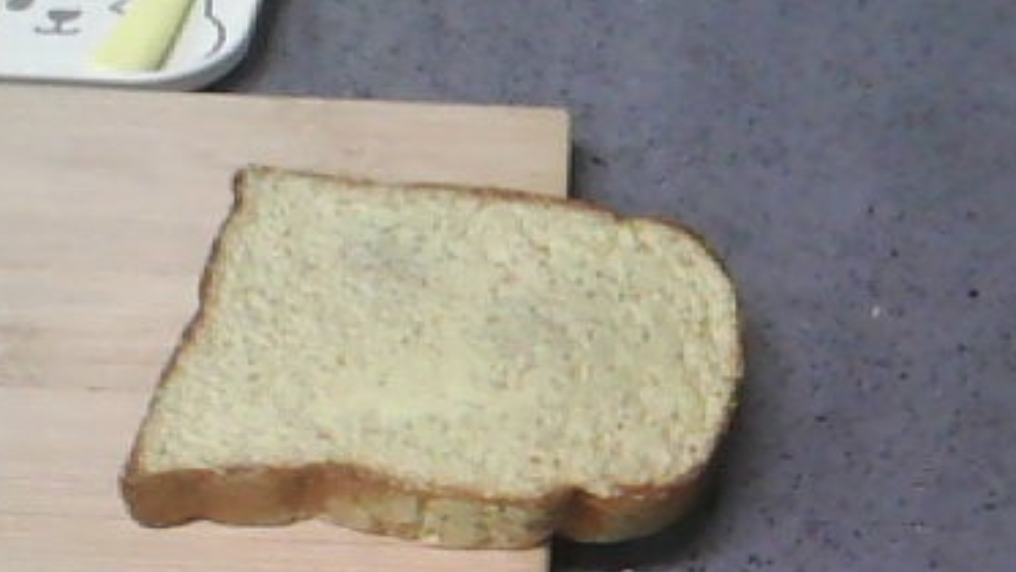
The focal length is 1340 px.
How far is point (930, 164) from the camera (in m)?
0.444
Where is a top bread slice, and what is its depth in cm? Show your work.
Location: (456, 366)
Edge pixels: (181, 343), (734, 400)
Size in pixels = sqrt((734 - 181)^2 + (400 - 343)^2) = 556 px
Real size ≈ 13.9 cm
Depth = focal length * real size / size in pixels = 1340 * 13.9 / 556 = 33.5 cm
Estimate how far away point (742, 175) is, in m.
0.438
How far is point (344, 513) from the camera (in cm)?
31.9
